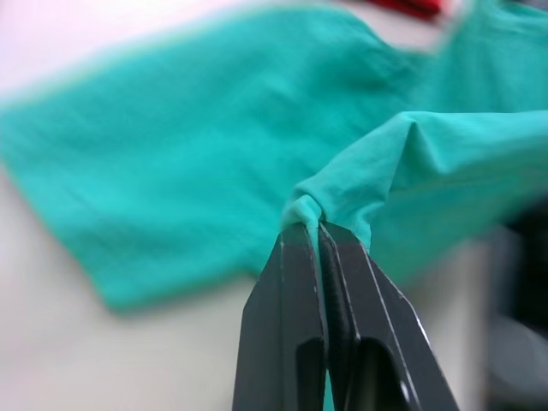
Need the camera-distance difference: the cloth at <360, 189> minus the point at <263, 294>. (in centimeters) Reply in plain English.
I'd say 3.7 cm.
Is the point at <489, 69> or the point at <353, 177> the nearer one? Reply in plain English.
The point at <353, 177> is closer to the camera.
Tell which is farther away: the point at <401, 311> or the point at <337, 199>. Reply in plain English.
The point at <337, 199>, by depth.
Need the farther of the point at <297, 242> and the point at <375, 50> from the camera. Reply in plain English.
The point at <375, 50> is farther.
